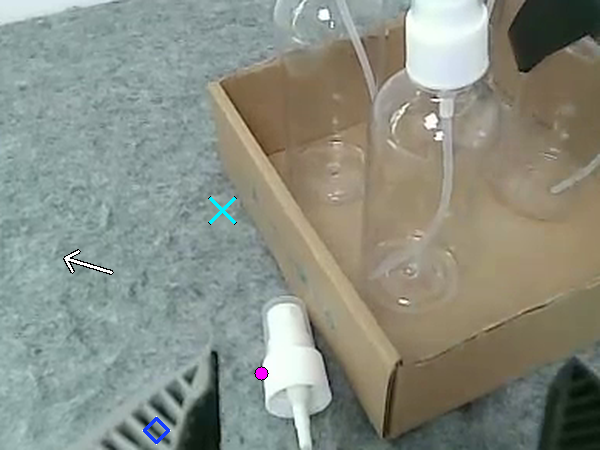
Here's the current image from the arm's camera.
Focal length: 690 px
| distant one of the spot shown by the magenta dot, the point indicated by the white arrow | point indicated by the white arrow |
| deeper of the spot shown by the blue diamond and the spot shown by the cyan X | spot shown by the cyan X |
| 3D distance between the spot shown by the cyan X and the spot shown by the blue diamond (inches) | 10.4 |
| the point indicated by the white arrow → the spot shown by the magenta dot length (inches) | 4.9 |
